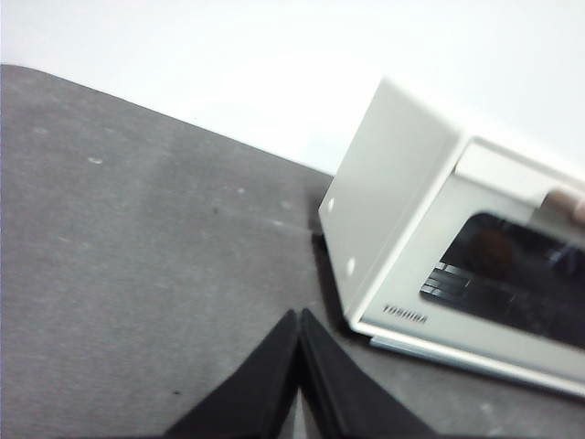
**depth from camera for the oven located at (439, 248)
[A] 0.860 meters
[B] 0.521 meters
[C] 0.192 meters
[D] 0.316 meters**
[D] 0.316 meters

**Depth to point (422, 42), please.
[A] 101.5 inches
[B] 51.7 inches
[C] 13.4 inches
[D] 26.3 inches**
[D] 26.3 inches

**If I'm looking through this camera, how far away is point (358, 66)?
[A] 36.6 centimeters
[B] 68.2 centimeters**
[B] 68.2 centimeters

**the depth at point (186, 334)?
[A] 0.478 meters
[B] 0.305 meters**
[B] 0.305 meters

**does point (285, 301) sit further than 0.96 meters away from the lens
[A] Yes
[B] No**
[B] No

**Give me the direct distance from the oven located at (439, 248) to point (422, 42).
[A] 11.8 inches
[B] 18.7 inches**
[B] 18.7 inches

